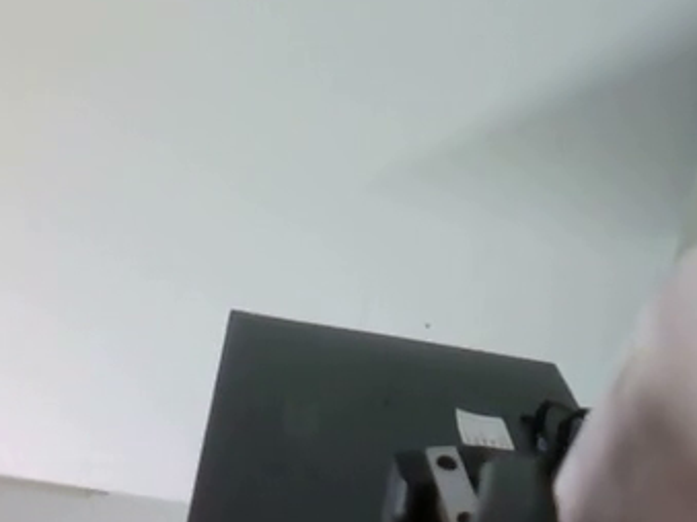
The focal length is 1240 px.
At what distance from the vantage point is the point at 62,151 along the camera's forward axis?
1.12 meters

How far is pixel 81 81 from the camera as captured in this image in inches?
43.11

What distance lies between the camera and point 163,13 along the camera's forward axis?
1.08 meters

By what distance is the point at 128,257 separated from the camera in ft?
3.81

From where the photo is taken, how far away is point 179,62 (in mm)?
1095

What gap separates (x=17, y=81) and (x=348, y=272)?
1.118 feet

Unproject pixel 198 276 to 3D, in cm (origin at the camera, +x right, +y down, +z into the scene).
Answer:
(-13.9, 1.4, 117.2)

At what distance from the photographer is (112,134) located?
111.5cm

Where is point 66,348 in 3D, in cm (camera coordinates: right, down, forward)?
(-26.2, 8.1, 119.3)

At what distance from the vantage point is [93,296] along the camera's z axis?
1175 millimetres

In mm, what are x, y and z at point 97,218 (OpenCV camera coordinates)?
(-226, -39, 1145)

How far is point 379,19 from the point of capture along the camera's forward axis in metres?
1.10

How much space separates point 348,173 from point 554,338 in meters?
0.27

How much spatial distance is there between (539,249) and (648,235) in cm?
11.4

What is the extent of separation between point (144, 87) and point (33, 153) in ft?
0.38

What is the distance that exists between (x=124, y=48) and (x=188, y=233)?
0.589ft

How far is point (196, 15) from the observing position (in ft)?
3.55

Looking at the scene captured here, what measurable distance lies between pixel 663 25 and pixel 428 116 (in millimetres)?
252
